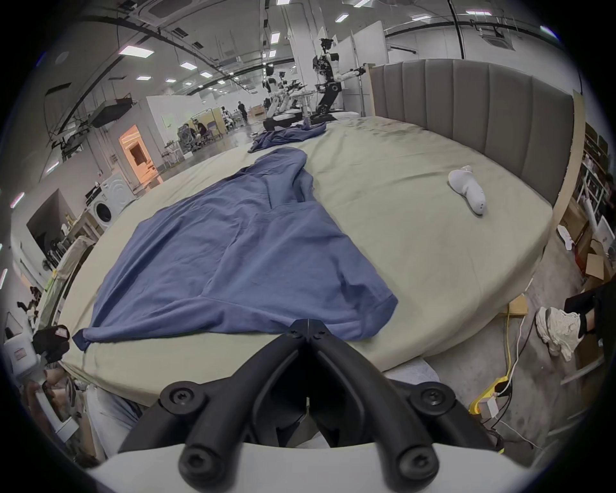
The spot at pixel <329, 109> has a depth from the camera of 213.5 centimetres.
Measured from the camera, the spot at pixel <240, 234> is 26.9 centimetres away.
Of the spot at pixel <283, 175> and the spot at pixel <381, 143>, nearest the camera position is the spot at pixel <283, 175>.
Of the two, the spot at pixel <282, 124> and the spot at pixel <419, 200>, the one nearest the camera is the spot at pixel <419, 200>.
